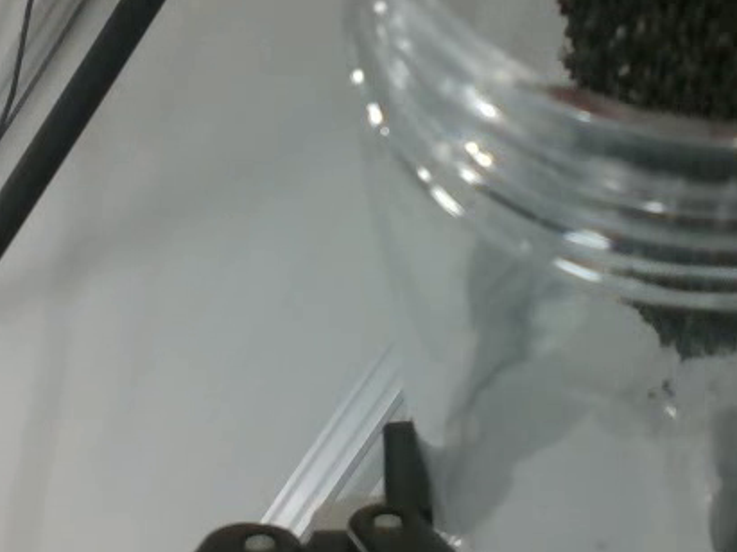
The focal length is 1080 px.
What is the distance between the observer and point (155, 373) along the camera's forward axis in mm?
1300

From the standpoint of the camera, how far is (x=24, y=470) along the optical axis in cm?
139.1

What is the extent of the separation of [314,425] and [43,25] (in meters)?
1.30

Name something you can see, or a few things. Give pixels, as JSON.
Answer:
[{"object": "jar", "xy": [657, 187]}]

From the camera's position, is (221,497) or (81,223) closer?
(221,497)

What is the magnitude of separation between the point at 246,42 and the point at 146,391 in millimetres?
510

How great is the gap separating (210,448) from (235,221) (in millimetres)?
298

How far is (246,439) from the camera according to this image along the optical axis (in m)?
1.14

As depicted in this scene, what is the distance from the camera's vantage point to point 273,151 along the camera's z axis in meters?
1.34

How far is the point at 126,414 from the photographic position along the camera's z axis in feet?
4.27

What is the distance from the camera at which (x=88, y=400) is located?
1.36m

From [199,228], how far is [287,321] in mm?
252

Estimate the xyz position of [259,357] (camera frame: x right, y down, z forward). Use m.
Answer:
(-0.120, 0.090, 1.188)

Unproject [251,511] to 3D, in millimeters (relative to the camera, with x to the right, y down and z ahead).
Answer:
(-117, 237, 1094)

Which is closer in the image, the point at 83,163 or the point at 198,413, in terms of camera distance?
the point at 198,413

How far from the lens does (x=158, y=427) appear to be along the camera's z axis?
1.25m

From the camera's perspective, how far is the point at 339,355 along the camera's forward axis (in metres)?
1.10
